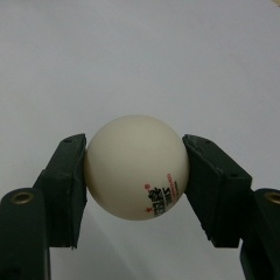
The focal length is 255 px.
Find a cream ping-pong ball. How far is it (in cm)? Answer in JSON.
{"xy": [135, 167], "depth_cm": 6.8}
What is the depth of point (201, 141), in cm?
8.6
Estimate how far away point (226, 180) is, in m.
0.065
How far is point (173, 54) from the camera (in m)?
0.242
